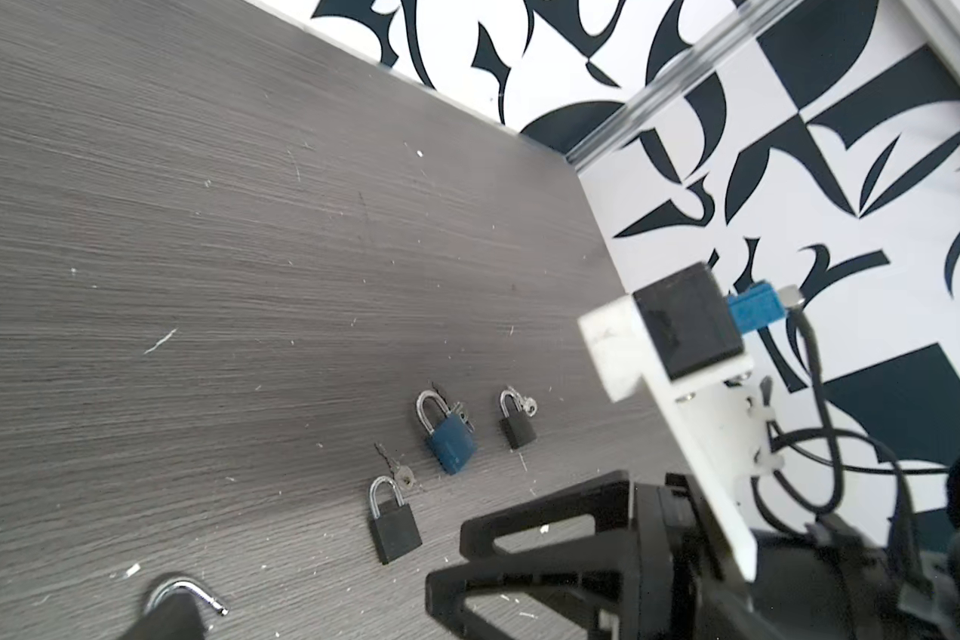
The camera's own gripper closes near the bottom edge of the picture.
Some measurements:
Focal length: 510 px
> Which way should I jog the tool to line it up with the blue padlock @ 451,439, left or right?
right
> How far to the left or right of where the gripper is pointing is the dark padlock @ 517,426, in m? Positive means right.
+0.075
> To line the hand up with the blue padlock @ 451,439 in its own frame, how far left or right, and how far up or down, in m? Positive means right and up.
[+0.012, -0.161]
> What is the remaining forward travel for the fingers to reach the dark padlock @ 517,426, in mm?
325
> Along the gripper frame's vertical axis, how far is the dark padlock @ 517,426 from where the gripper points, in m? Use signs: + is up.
-0.194
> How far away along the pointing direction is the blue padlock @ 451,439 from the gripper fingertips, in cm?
26.5
